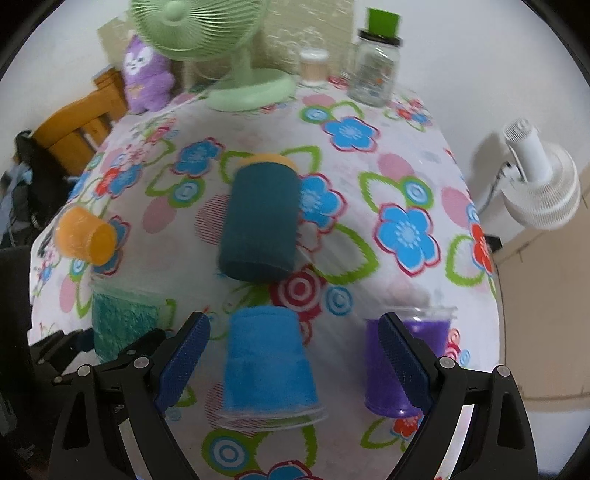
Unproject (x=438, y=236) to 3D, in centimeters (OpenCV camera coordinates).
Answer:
(16.4, -1.8, 22.0)

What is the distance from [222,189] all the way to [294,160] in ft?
0.315

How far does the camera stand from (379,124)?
30.2cm

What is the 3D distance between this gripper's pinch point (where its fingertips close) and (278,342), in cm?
2.4

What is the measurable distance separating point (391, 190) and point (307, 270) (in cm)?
14.2

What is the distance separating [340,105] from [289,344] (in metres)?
0.371

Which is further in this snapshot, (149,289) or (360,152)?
(360,152)

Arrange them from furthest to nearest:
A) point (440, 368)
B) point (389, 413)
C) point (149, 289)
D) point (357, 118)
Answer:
point (357, 118), point (149, 289), point (389, 413), point (440, 368)

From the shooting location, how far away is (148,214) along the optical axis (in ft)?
0.805

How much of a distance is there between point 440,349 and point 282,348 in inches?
4.28

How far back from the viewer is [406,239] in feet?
0.720

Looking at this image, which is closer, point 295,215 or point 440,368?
point 440,368

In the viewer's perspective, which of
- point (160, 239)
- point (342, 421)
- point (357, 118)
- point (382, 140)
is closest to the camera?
point (342, 421)

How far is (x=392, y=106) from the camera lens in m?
0.330

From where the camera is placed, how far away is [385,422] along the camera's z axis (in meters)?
0.148

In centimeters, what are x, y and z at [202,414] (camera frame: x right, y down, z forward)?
(-8.3, 14.7, 15.6)

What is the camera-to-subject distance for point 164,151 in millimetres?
296

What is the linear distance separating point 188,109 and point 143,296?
0.366m

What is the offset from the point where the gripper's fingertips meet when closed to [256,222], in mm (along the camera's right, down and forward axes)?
(-29, -60, 43)

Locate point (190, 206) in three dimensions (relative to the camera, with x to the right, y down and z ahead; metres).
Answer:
(-0.121, -0.053, 0.245)

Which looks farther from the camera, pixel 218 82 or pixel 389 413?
pixel 218 82

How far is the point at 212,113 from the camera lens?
331 millimetres

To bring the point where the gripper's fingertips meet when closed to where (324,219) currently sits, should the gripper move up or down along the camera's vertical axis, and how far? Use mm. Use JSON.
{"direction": "up", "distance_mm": 71}

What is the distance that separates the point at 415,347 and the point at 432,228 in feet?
0.635

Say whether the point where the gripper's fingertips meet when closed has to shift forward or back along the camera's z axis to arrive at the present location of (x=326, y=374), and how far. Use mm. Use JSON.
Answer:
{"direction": "forward", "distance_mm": 42}

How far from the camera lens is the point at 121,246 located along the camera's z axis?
0.752 ft

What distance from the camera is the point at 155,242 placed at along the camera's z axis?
8.98 inches
